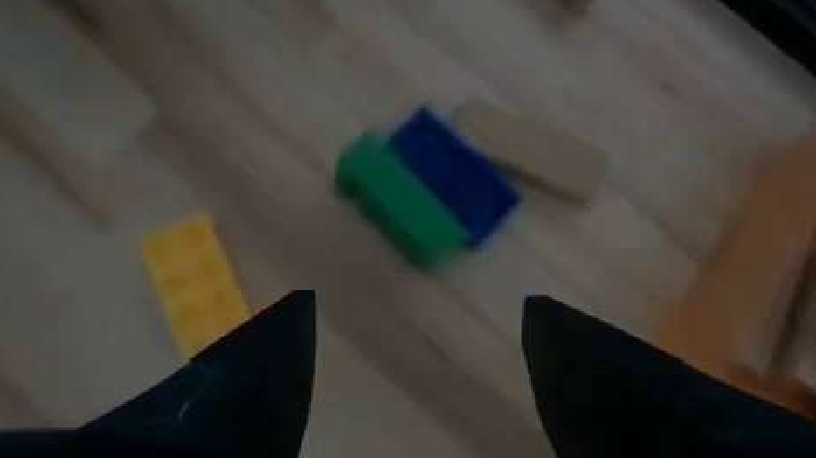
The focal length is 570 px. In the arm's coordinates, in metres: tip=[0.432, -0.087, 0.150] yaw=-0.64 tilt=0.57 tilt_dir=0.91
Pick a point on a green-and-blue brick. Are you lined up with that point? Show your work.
Green-and-blue brick: at (428, 186)
Spot straight below the gripper: (389, 326)
Error right in the image ~ 0.017 m
Error up in the image ~ 0.060 m
Image right, in the arm's axes = (cos(yaw), sin(yaw)) = (cos(-0.64), sin(-0.64)) = (0.802, -0.597)
Image up, in the arm's axes = (-sin(yaw), cos(yaw)) = (0.597, 0.802)
Move = error right * image right + error up * image up = 0.017 * (0.802, -0.597) + 0.060 * (0.597, 0.802) = (0.049, 0.038) m
Goal = tip + move = (0.432, -0.087) + (0.049, 0.038) = (0.481, -0.049) m
Length of the move = sqrt(0.049**2 + 0.038**2) = 0.062 m
Lined up (within 0.02 m)? 0.062 >= 0.02, so no
